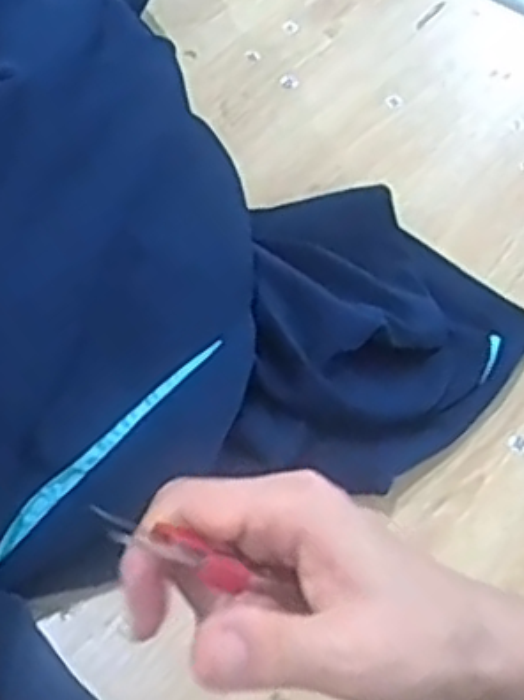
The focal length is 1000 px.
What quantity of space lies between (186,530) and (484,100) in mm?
540

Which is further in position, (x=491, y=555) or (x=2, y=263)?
(x=491, y=555)

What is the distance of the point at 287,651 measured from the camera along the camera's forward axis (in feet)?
0.913

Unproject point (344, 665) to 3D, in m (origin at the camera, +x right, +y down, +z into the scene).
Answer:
(0.021, 0.084, 0.286)

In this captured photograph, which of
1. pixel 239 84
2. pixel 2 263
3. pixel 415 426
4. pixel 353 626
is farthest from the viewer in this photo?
pixel 239 84

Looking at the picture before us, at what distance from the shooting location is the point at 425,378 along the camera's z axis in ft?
1.962

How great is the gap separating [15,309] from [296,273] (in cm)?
17.9

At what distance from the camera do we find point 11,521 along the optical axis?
0.488m

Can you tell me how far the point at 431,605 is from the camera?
12.46 inches

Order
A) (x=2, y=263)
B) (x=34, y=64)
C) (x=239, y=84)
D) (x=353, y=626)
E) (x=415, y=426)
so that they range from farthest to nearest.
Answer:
(x=239, y=84), (x=415, y=426), (x=34, y=64), (x=2, y=263), (x=353, y=626)

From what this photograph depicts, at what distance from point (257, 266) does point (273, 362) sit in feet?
0.212

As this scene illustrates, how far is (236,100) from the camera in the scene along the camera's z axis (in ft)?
2.371

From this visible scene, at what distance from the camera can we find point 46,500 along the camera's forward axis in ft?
1.624

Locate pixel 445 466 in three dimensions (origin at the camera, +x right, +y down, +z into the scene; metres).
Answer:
(0.102, 0.064, 0.589)

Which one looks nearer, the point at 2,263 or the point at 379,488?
the point at 2,263

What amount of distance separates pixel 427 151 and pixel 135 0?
0.757 feet

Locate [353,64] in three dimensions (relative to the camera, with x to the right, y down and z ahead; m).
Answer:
(0.069, -0.217, 0.748)

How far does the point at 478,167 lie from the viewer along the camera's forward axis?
2.319 feet

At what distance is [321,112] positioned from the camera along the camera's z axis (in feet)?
2.367

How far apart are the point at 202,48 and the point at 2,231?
0.317 metres

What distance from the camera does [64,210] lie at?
1.651ft

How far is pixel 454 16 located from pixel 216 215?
1.106ft

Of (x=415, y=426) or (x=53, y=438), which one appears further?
(x=415, y=426)
